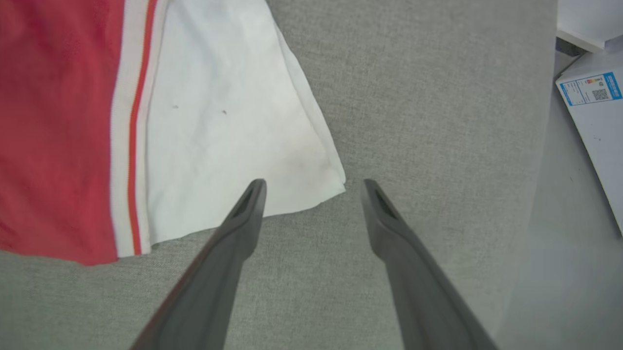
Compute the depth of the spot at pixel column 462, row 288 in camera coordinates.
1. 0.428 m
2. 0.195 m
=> 2. 0.195 m
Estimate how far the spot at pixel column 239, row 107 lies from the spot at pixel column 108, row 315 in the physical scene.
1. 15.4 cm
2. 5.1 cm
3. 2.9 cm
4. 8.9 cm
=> 1. 15.4 cm
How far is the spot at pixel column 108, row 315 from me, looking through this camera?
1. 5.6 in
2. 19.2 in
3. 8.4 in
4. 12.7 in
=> 1. 5.6 in
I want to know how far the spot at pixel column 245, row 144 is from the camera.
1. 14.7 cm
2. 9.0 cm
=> 1. 14.7 cm
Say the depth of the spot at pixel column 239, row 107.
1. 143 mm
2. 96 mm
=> 1. 143 mm
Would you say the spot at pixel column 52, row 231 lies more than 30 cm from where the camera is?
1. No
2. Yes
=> 1. No
